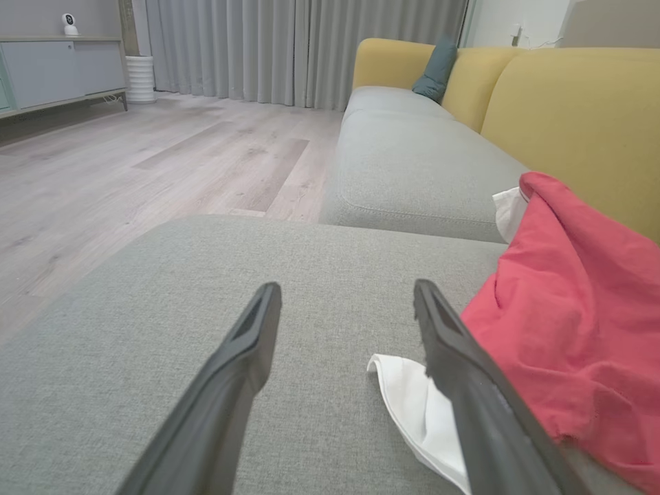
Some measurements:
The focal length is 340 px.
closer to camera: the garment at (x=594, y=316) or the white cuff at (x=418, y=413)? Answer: The white cuff.
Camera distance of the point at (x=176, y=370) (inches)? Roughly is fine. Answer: 9 inches.
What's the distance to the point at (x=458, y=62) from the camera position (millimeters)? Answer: 1991 millimeters.
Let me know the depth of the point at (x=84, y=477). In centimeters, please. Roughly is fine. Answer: 18 centimeters.
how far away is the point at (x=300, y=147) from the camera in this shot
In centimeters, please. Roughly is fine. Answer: 219 centimeters.
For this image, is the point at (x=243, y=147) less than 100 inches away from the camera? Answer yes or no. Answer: Yes.
